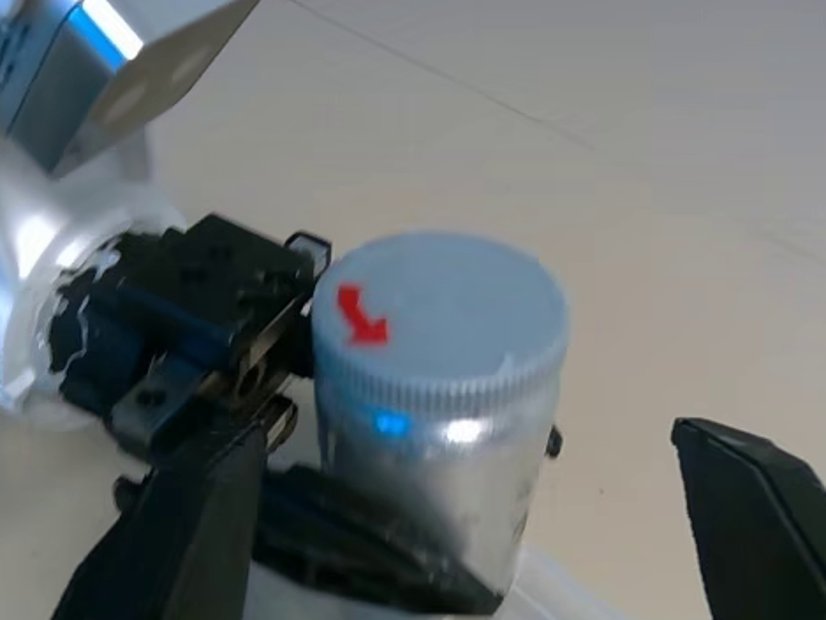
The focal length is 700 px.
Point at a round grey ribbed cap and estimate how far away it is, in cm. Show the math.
Position in the image: (432, 323)
Edge pixels: (312, 323), (567, 323)
Span in pixels = 567 - 312 = 255 px
Actual span ≈ 5.4 cm
Distance from the camera = focal length · actual span / span in pixels = 700 · 5.4 / 255 = 14.8 cm
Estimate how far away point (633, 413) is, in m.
0.322
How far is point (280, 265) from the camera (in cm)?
17.9
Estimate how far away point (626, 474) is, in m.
0.300
